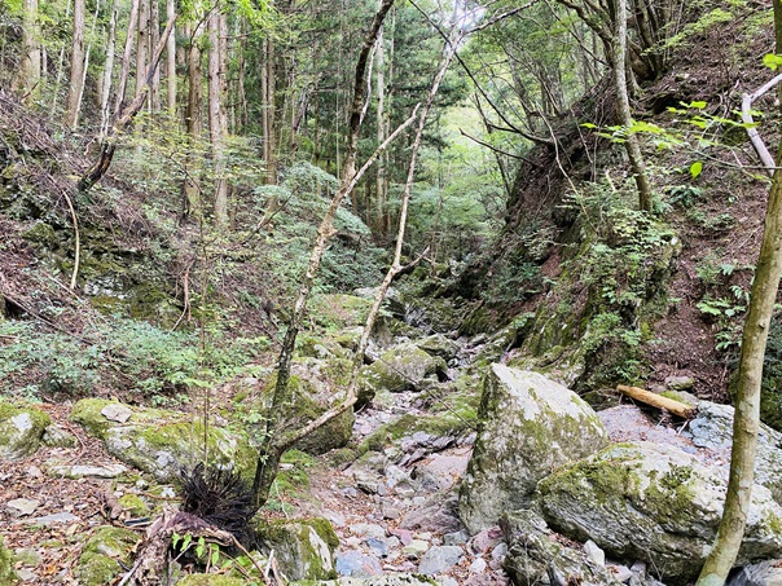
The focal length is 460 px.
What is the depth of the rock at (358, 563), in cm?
373.2
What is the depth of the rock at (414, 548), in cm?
407.0
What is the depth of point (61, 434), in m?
3.72
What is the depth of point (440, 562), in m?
3.81
